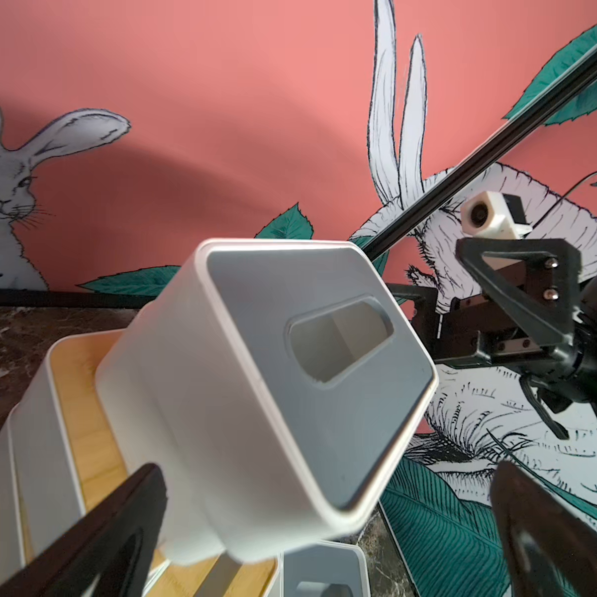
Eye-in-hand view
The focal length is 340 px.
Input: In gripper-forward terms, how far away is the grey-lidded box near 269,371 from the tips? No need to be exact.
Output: ~4 cm
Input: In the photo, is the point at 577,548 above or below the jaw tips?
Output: below
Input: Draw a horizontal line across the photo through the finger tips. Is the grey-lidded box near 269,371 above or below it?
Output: above
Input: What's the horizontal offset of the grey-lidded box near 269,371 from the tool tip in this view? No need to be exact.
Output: left: 2 cm
